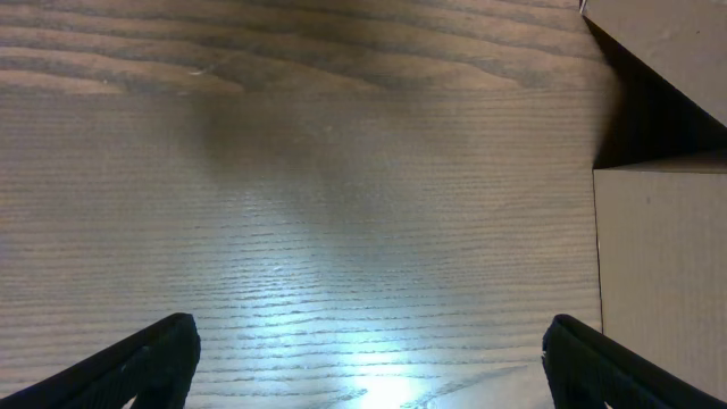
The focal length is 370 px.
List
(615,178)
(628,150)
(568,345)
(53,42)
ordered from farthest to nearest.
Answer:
(628,150) > (615,178) > (53,42) > (568,345)

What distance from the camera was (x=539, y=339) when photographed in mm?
245

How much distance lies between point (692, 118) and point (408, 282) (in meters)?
0.222

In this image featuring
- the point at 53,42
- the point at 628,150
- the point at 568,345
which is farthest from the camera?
the point at 628,150

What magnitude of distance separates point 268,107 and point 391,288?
12.7 cm

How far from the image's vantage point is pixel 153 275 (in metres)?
0.201

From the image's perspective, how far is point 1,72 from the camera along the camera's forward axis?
18.0cm

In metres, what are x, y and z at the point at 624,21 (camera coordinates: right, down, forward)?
(0.137, -0.098, 0.194)

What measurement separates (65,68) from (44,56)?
0.010 metres

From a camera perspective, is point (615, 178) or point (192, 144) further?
point (615, 178)

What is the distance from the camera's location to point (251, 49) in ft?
0.647

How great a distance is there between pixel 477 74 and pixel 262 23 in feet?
0.411

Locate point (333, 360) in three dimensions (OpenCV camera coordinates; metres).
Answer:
(-0.020, 0.094, 0.224)

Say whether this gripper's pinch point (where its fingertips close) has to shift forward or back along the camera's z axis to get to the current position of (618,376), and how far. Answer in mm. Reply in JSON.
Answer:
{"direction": "back", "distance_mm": 28}

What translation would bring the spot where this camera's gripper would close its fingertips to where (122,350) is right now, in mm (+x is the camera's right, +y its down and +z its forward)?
(-47, -5, -24)

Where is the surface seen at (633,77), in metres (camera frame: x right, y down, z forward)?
(0.172, -0.082, 0.236)

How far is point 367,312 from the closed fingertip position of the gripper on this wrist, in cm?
13.2

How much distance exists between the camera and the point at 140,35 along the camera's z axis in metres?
0.188

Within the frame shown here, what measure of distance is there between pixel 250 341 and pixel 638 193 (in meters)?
0.235

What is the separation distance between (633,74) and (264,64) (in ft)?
0.756

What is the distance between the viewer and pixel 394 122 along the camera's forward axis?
214 millimetres

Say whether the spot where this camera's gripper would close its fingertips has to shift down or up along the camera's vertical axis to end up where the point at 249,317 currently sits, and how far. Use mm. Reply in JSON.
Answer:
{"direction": "down", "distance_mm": 31}

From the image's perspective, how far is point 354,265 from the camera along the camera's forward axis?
219mm

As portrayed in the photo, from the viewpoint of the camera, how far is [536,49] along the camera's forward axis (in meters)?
0.223

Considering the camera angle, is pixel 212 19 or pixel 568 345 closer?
pixel 568 345

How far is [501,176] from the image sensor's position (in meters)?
0.228
